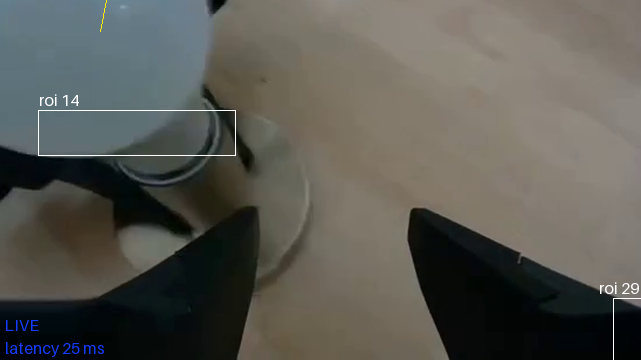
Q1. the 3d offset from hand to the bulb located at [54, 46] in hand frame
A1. left by 2.1 inches, up by 2.0 inches, back by 1.2 inches

